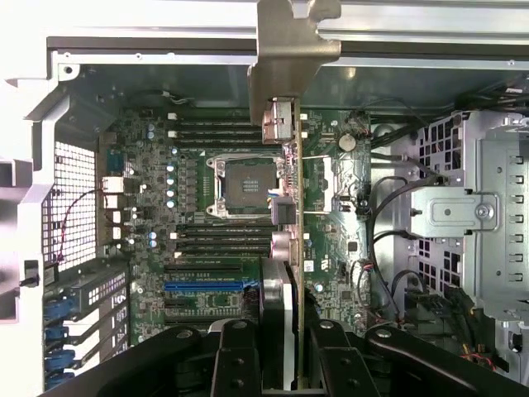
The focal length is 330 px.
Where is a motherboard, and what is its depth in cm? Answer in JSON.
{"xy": [195, 231], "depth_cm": 37.8}
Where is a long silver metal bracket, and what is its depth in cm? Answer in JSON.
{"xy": [287, 47], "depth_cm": 9.7}
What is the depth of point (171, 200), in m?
0.375
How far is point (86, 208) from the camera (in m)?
0.320
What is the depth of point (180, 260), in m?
0.379
